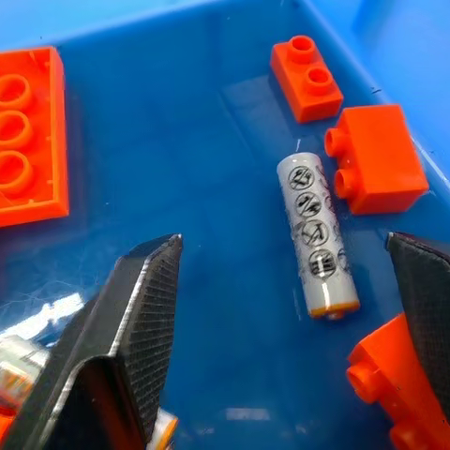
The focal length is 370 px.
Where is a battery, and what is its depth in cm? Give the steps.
Location: (324, 271)
Edges: (293, 155), (336, 318)
Span in the image = √((336 − 293)² + (318 − 155)²) = 169 px
Physical span ≈ 5.1 cm
Distance = focal length × physical span / span in the image = 370 × 5.1 / 169 = 11.2 cm
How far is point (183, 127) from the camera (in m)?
0.131
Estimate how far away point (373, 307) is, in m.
0.108
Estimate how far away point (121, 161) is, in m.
0.124
